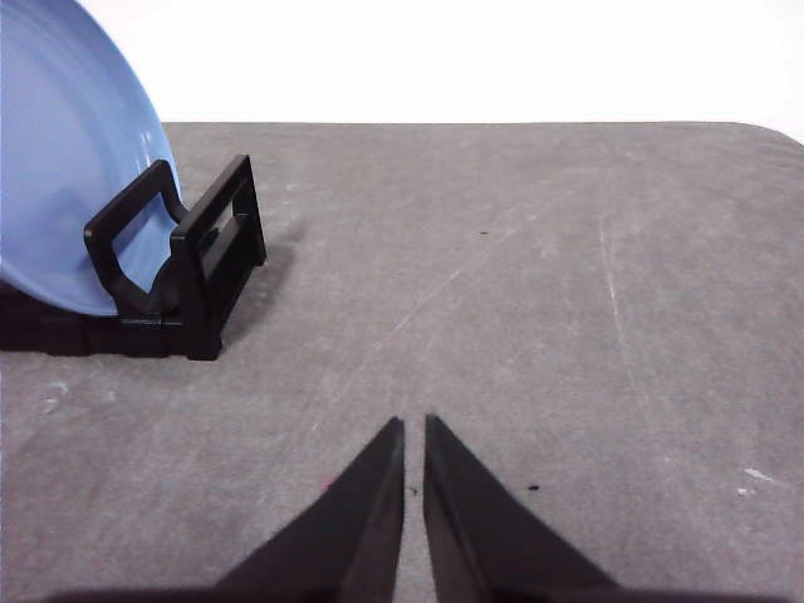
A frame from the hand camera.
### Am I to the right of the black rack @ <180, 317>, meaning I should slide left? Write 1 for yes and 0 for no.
1

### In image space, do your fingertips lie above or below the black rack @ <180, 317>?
Below.

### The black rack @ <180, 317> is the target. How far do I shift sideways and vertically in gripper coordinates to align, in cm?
Left by 13.0 centimeters, down by 5.2 centimeters.

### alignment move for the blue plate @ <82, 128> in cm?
Left by 21.0 centimeters, up by 4.3 centimeters.

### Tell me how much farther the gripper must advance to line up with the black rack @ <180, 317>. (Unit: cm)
~18.8 centimeters.

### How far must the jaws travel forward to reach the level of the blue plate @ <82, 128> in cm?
~27.4 centimeters.

